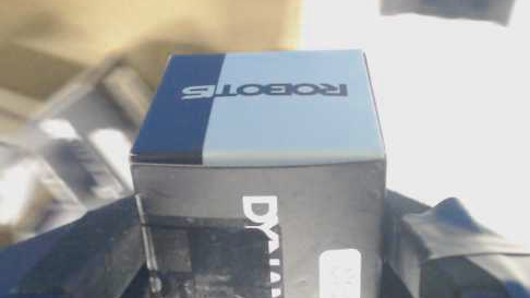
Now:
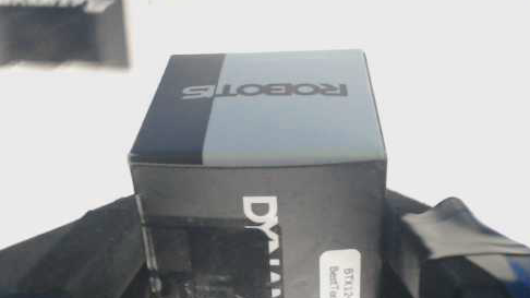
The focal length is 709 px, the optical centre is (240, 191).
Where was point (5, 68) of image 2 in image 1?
[415, 15]
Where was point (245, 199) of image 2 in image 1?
moved
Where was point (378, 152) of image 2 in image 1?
moved
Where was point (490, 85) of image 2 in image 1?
out of view
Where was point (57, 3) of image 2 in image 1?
out of view
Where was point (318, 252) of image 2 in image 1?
moved
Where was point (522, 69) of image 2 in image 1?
out of view
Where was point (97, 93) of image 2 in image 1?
[432, 46]
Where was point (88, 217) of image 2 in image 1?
on the gripper
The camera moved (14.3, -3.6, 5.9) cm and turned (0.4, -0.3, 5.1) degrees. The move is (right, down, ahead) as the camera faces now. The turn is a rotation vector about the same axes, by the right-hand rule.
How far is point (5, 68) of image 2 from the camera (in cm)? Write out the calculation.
Match in image 1: (415, 15)
Lens distortion: small
Without the rotation = (415, 15) rotated by (-0.4, 0.3, -5.1) degrees = (403, 5)
Parallax in x = 403 - 5 = 398 px
Pixels from centre = 403 - 240 = 163 px
Depth = (focal length · move right - pixels from centre · move ahead) / parallax = (709 · 14.3 - 163 · 5.9) / 398 = (10138.7 - 961.7) / 398 = 9177 / 398 = 23.1 cm
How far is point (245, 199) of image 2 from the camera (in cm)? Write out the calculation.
Match in image 1: it moved, so can't triangulate
Estimated depth ≈ 12.4 cm
